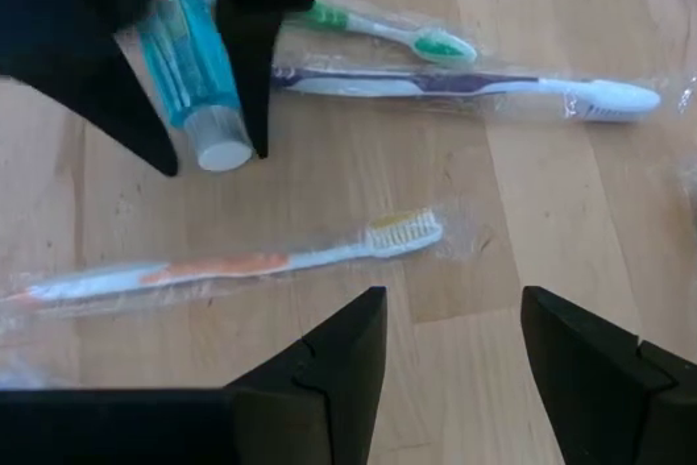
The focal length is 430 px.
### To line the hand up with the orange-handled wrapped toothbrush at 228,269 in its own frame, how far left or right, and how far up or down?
In the tool frame, pointing the fingers straight at the orange-handled wrapped toothbrush at 228,269 calls for a shift of 0.089 meters to the left and 0.023 meters down.

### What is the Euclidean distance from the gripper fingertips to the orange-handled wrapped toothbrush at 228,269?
Measured at the fingertips, my distance to the orange-handled wrapped toothbrush at 228,269 is 0.114 meters.

